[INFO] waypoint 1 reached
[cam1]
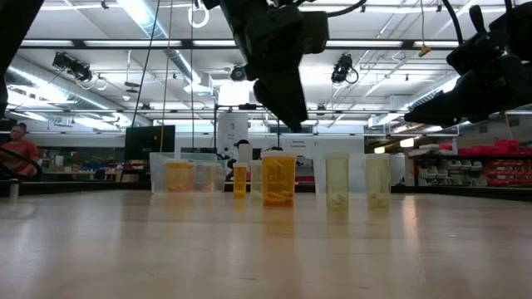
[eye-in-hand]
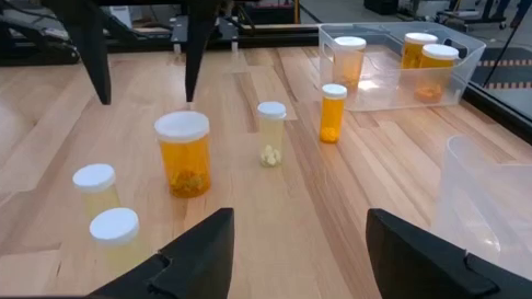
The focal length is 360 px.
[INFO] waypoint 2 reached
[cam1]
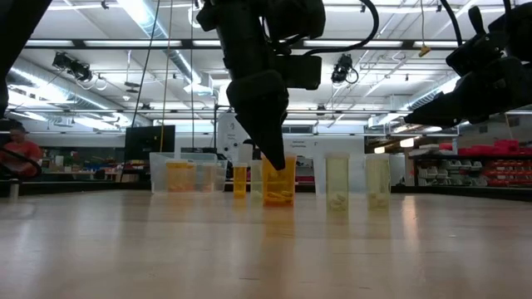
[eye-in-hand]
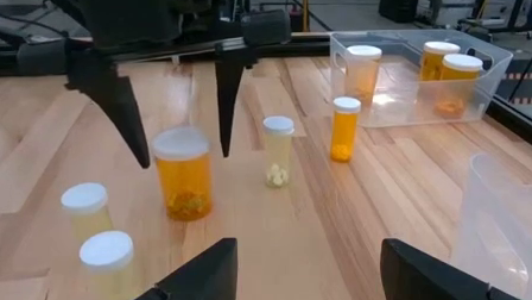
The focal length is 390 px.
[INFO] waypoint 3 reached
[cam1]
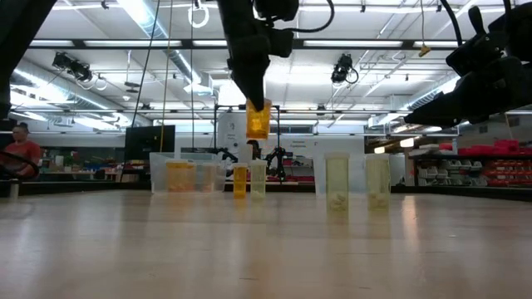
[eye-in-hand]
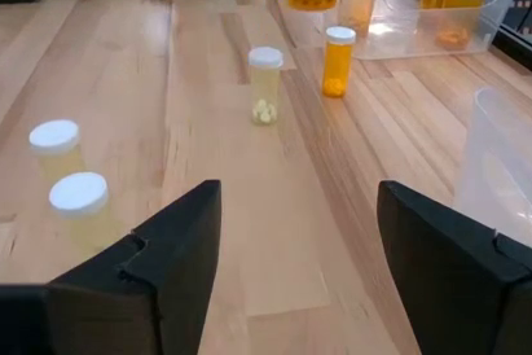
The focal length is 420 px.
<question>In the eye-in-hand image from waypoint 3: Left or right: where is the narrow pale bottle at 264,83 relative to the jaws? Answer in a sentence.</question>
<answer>To center on the narrow pale bottle at 264,83, the arm must translate left.</answer>
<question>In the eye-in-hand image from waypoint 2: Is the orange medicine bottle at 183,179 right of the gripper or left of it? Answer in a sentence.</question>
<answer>The orange medicine bottle at 183,179 lies to the gripper's left.</answer>
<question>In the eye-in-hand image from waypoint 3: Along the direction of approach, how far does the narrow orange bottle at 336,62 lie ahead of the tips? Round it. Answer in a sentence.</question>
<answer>Counting only the direction the gripper points, the narrow orange bottle at 336,62 is ahead of the jaw tips by 29 cm.</answer>
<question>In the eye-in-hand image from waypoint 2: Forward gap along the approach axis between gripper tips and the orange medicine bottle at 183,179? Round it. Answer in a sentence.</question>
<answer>The fingertips would draw level with the orange medicine bottle at 183,179 after a forward move of 19 cm.</answer>
